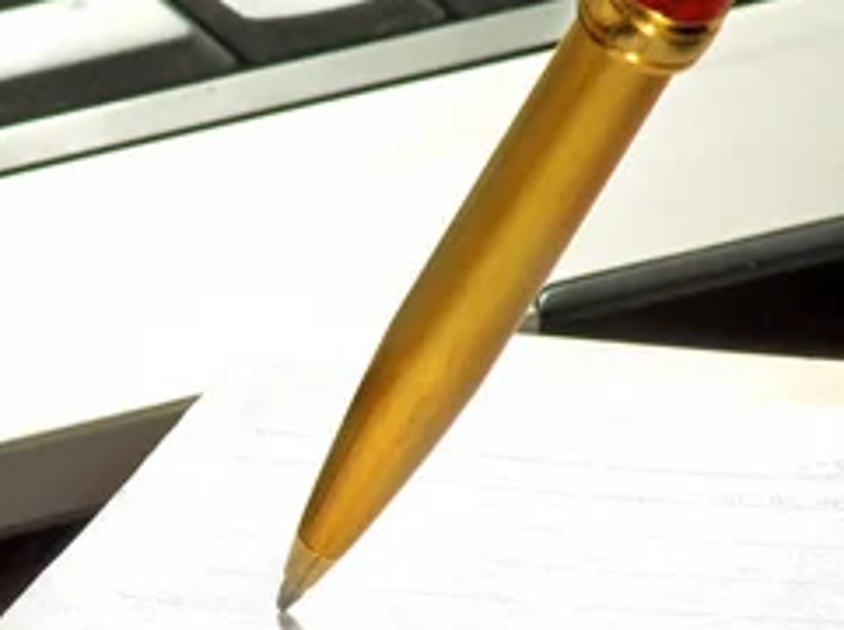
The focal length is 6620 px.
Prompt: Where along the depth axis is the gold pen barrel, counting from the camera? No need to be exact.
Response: 25 inches

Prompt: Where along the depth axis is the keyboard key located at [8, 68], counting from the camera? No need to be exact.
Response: 30 inches

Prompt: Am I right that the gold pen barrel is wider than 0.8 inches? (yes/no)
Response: no

